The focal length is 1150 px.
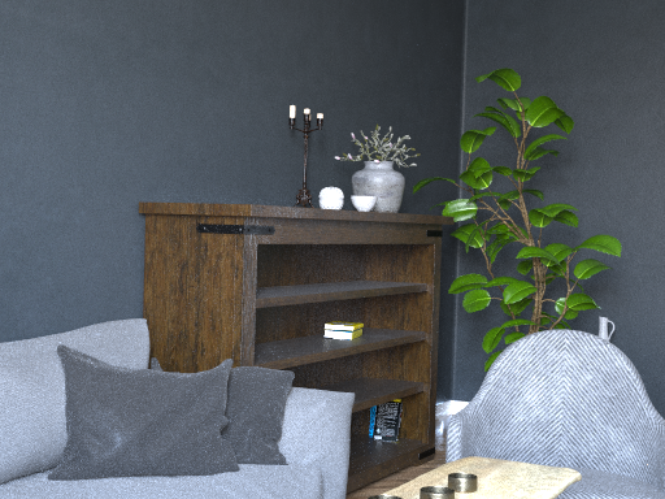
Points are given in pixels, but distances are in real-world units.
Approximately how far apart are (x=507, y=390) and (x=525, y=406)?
79 millimetres

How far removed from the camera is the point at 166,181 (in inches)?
165

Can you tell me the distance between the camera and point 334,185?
213 inches

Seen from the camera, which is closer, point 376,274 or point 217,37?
point 217,37

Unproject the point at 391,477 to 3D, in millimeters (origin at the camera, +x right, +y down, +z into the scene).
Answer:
(262, 1012, 5093)

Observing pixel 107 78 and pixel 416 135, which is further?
pixel 416 135

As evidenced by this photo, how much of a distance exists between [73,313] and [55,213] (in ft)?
1.10

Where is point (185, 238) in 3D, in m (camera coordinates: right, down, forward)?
(-0.51, -0.04, 3.97)

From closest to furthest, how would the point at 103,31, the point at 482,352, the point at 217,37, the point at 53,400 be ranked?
the point at 53,400, the point at 103,31, the point at 217,37, the point at 482,352

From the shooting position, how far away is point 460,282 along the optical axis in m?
5.96

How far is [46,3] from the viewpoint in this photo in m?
3.57

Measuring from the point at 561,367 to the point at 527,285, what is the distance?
202 centimetres

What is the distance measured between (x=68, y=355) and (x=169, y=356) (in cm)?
89

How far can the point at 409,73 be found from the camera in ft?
20.3

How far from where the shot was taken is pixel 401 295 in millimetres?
5567

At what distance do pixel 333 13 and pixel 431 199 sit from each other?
5.08 feet

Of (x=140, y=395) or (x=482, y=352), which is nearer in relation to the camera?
(x=140, y=395)

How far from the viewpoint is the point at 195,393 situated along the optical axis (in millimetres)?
3158

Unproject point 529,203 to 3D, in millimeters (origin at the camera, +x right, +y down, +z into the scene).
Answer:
(1149, -269, 6721)

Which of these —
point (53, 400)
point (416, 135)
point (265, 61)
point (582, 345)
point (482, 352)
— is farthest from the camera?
point (482, 352)

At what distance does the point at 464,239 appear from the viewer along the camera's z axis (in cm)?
597

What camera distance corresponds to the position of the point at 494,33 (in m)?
6.81

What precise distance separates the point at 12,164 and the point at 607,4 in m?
4.11
